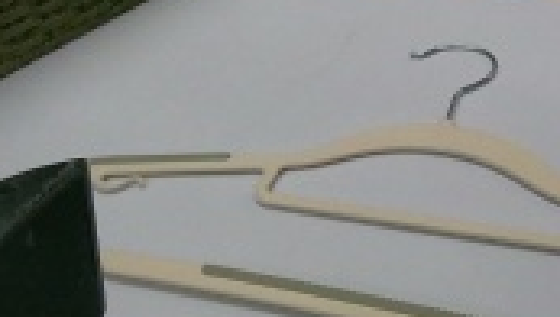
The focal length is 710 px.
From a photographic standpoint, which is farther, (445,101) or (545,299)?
(445,101)

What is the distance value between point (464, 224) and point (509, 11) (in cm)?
19.4

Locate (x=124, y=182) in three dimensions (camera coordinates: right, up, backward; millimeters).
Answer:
(-77, -12, -367)

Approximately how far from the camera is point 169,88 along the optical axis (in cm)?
43.5

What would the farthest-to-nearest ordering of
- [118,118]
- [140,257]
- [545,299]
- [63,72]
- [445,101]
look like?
[63,72], [118,118], [445,101], [140,257], [545,299]

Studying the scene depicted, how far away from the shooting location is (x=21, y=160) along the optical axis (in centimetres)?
40.5

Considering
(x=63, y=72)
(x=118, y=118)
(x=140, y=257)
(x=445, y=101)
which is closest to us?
(x=140, y=257)

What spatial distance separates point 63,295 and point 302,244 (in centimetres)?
22.7

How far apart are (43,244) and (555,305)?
0.222 m

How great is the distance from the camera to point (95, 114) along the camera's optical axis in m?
0.427

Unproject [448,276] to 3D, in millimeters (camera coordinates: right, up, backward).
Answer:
(68, -47, -277)

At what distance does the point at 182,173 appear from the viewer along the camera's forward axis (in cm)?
36.6

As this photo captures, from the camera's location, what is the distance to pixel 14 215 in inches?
3.07

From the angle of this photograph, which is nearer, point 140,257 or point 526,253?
point 526,253

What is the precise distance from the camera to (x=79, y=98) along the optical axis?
1.462ft

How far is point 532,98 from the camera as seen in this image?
0.357 metres

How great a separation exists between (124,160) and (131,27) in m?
0.160

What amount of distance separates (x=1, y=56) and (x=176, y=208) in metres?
0.203

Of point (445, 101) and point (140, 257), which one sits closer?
point (140, 257)

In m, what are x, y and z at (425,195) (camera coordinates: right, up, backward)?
(0.067, -0.017, -0.316)

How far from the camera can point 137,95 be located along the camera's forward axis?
43.5 centimetres

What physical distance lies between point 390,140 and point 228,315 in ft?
0.401

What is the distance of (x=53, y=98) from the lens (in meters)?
0.452
